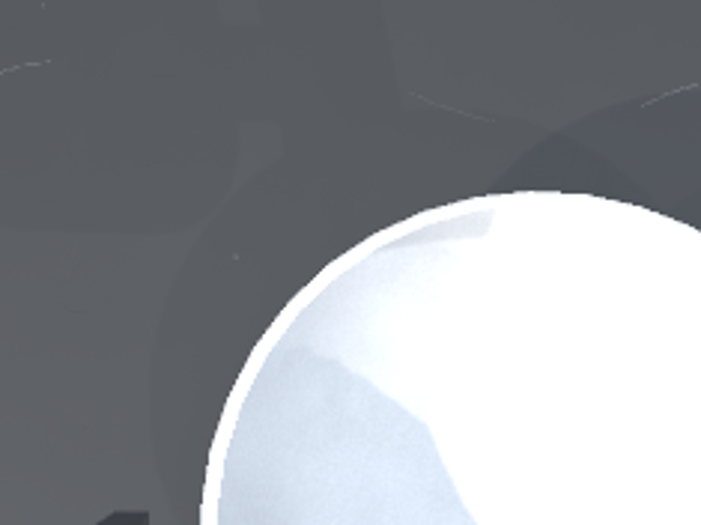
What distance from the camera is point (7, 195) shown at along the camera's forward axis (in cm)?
30.5

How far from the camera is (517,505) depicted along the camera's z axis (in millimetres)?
257

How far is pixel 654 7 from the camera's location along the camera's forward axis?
29.7 centimetres

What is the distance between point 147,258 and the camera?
0.29 metres

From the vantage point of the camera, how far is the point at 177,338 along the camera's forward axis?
286mm

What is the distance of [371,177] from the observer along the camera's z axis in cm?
29.3

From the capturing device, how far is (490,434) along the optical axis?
0.26 metres

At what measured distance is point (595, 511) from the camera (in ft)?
0.83

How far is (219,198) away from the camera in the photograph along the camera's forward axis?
0.30m
